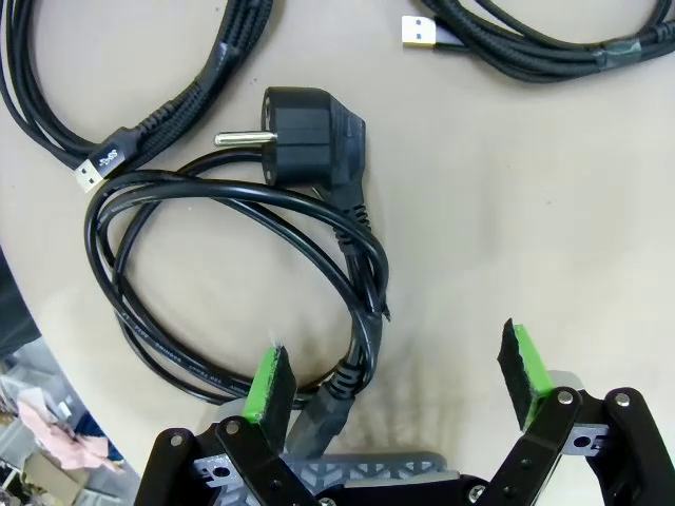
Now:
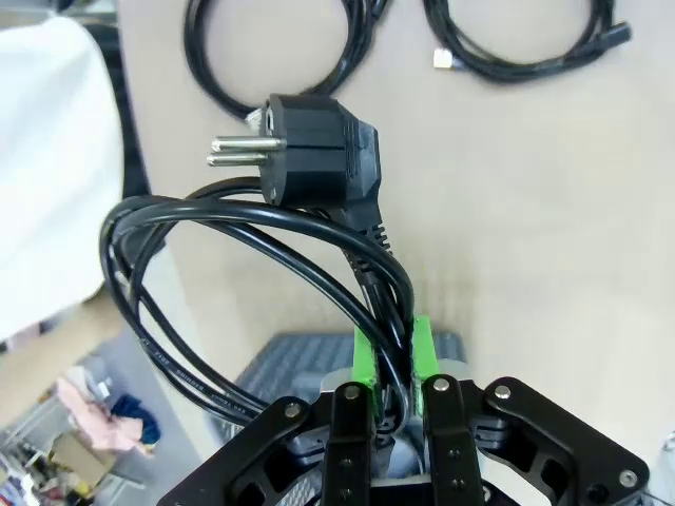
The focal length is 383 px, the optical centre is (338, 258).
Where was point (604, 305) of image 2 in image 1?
hidden
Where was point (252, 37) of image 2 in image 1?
[86, 24]
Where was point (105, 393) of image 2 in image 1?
[67, 413]
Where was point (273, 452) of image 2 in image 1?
on the gripper
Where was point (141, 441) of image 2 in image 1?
[109, 458]
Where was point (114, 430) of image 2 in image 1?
[80, 450]
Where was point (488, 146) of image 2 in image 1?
[504, 194]
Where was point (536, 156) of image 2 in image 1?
[581, 209]
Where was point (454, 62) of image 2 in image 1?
[441, 37]
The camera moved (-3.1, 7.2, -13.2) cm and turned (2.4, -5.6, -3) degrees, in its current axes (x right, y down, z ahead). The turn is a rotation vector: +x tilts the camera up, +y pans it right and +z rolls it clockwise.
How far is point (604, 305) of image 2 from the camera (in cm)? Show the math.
In image 1: hidden, so can't triangulate
Depth by eye ≈ 30.1 cm
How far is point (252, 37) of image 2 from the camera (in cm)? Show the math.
In image 1: (86, 24)
Lens distortion: too large to triangulate
Depth by eye ≈ 28.0 cm
